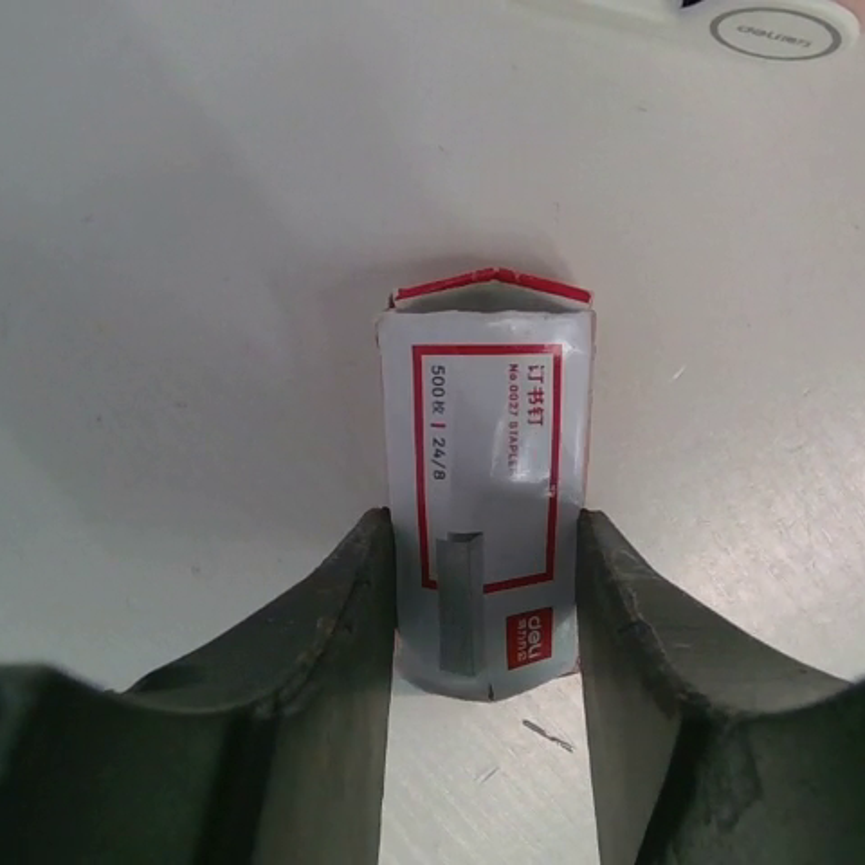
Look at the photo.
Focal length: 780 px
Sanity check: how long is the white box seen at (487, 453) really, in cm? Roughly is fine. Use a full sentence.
The true length of the white box seen at (487, 453), not its pixel size, is 7 cm.
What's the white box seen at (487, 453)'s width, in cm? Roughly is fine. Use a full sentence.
To fit around the white box seen at (487, 453), the fingers should spread 3 cm.
